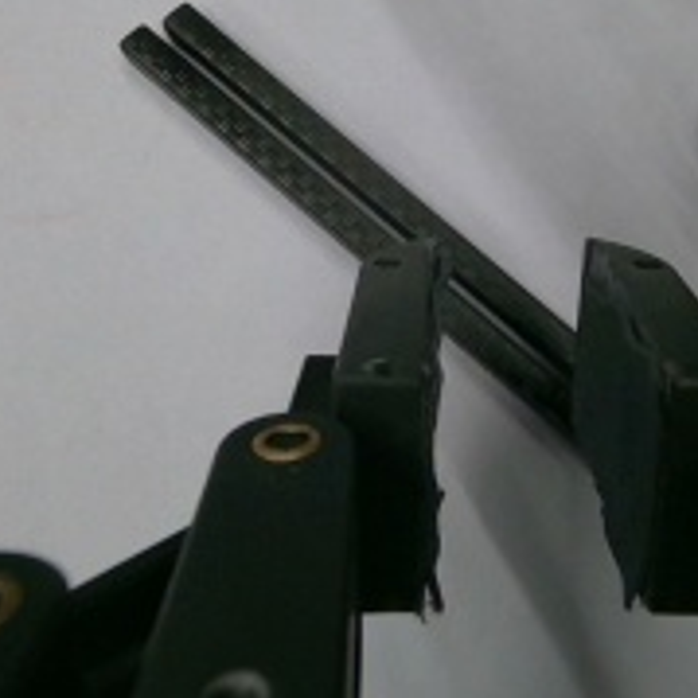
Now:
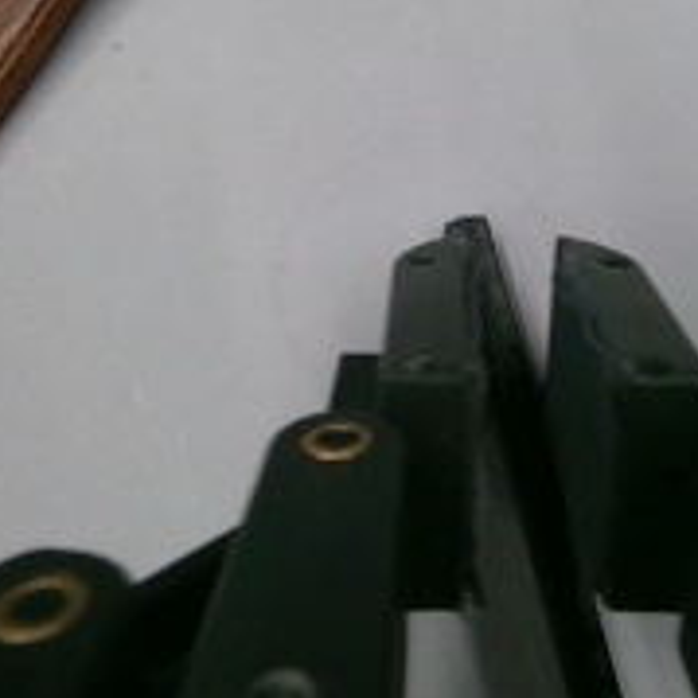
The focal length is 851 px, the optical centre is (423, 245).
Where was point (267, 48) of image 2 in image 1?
out of view
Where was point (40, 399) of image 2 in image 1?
out of view
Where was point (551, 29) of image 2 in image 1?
out of view
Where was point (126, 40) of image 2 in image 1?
out of view
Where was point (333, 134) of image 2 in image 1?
out of view
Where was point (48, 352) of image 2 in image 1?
out of view
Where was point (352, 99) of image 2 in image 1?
out of view
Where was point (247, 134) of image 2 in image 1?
out of view
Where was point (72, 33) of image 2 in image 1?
out of view
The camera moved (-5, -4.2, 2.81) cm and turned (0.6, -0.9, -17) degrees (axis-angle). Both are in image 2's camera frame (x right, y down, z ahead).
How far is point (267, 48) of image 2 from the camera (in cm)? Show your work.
Same point in image 1: out of view, so can't triangulate
Depth by eye: about 13.1 cm
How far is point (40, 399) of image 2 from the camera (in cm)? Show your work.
Same point in image 1: out of view, so can't triangulate
Depth by eye: about 10.8 cm
